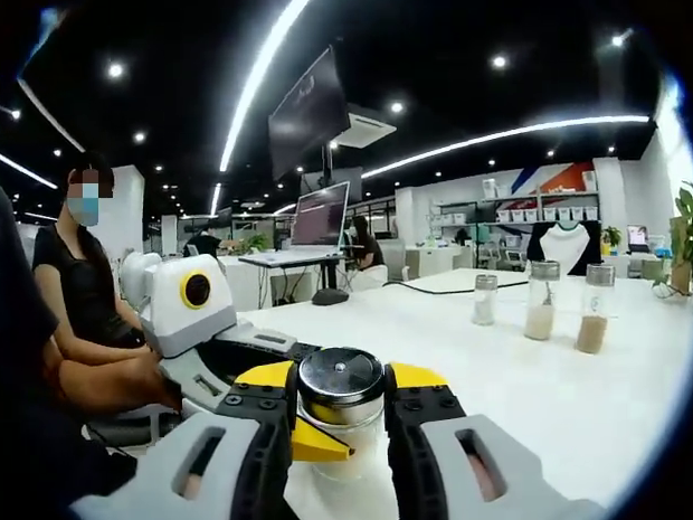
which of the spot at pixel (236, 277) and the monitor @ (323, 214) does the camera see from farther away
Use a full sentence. Out of the spot at pixel (236, 277) and the monitor @ (323, 214), the one further from the camera is the spot at pixel (236, 277).
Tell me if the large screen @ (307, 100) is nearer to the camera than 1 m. Yes
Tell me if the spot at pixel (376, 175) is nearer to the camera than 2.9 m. No
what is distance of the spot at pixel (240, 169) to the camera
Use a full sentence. Measured from the camera, the spot at pixel (240, 169) is 4.75 m away.
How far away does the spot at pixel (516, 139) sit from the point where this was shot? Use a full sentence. The photo places the spot at pixel (516, 139) at a depth of 3.28 m.
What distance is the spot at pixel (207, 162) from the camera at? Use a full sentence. From the look of it, the spot at pixel (207, 162) is 4.09 m from the camera.
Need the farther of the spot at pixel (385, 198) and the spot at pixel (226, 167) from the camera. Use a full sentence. Between the spot at pixel (385, 198) and the spot at pixel (226, 167), the one lying at greater depth is the spot at pixel (385, 198).
